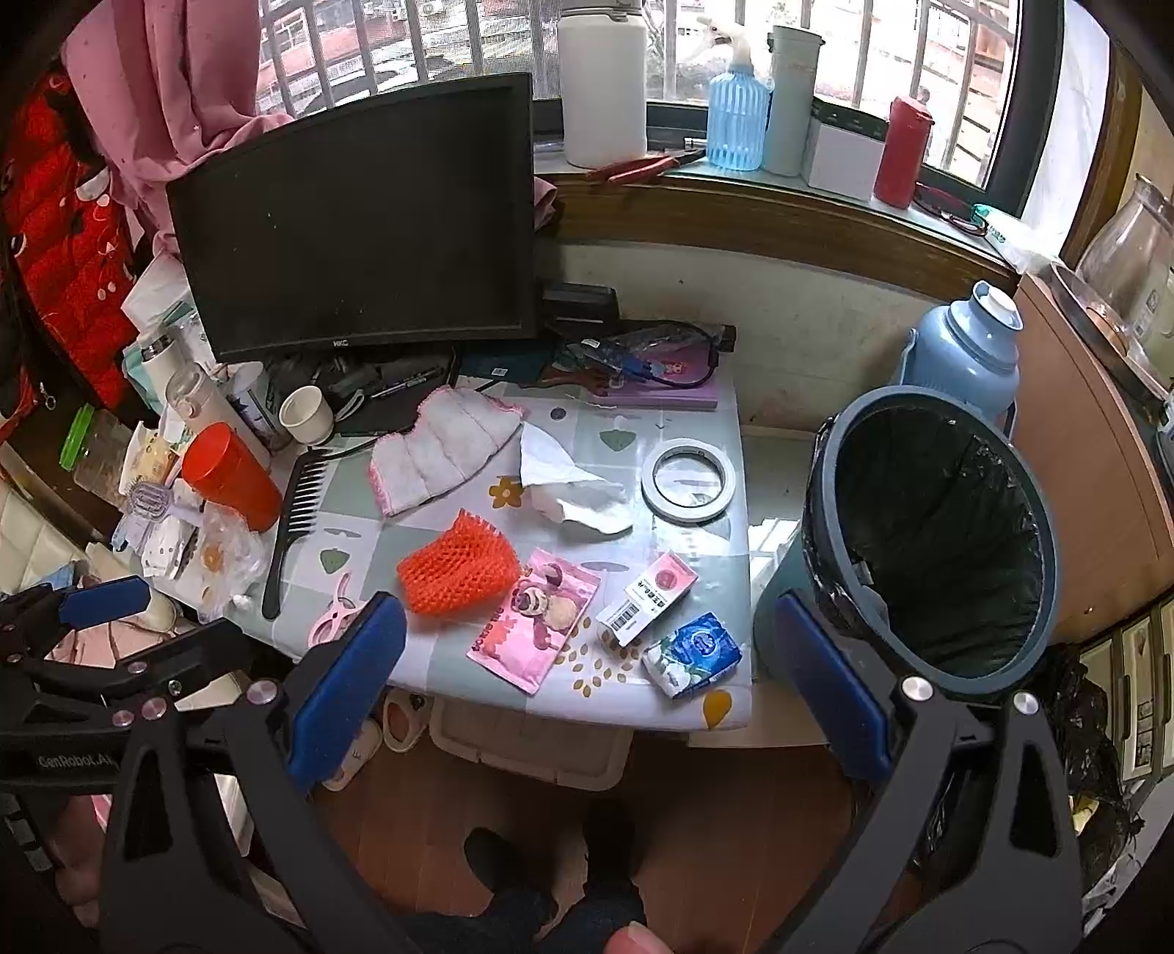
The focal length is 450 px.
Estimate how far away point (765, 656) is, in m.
0.483
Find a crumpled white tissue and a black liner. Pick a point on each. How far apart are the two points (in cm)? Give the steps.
Crumpled white tissue: pixel (569, 481), depth: about 45.0 cm
Black liner: pixel (932, 540), depth: about 39.8 cm
Difference across the image: about 41.3 cm
Depth difference = 45.0 - 39.8 = 5.2 cm
Straight-line distance = sqrt(difference across the image^2 + depth difference^2) = sqrt(41.3^2 + 5.2^2) = 41.6 cm
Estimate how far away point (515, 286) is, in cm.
45.8
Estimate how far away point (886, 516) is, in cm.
43.8
